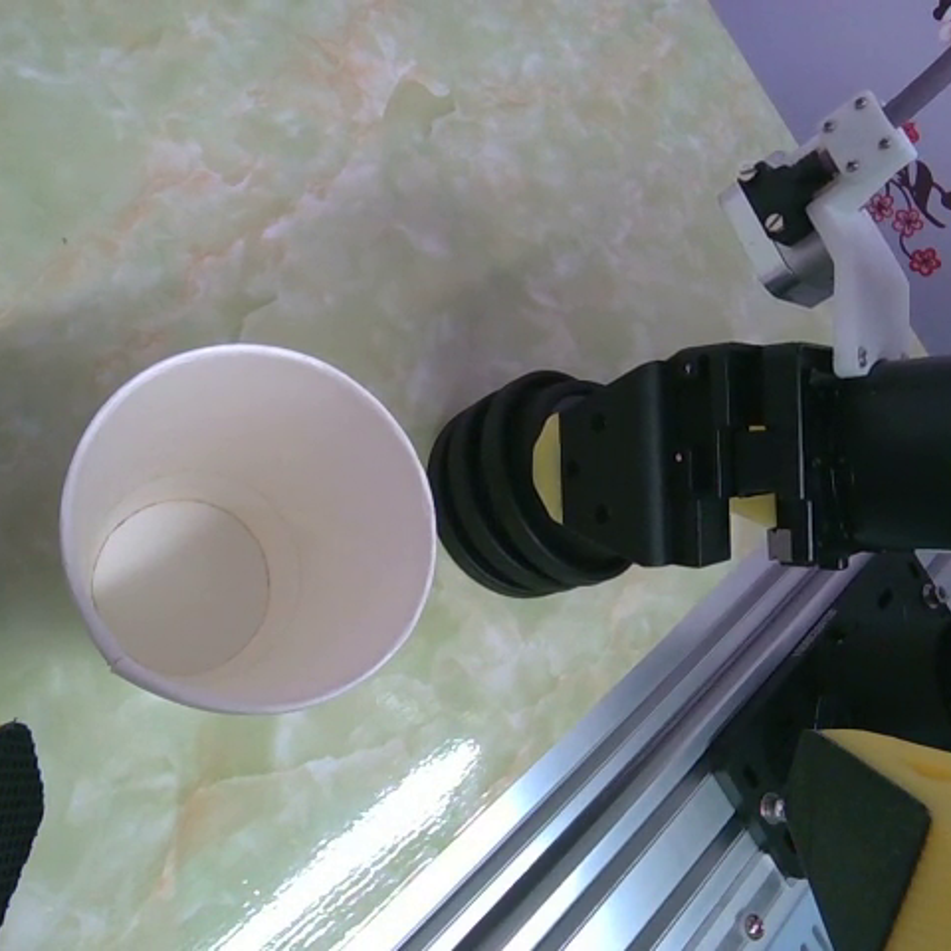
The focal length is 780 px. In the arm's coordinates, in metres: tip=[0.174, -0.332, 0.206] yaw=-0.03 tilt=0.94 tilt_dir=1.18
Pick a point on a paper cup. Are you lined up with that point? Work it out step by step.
Paper cup: at (246, 526)
Going straight down, the gripper lands at: (160, 739)
Offset right in the picture ≈ 0.021 m
Offset up in the picture ≈ 0.075 m
Picture right, in the arm's axes = (cos(yaw), sin(yaw)) = (cos(-0.03), sin(-0.03)) = (1.000, -0.030)
Picture up, in the arm's axes = (-sin(yaw), cos(yaw)) = (0.030, 1.000)
Move = offset right × picture right + offset up × picture up = 0.021 × (1.000, -0.030) + 0.075 × (0.030, 1.000) = (0.023, 0.074) m
Target = tip + move = (0.174, -0.332) + (0.023, 0.074) = (0.197, -0.258) m
Distance to move = √(0.023² + 0.074²) = 0.077 m
Lined up (within 0.02 m)? 0.077 ≥ 0.02, so no
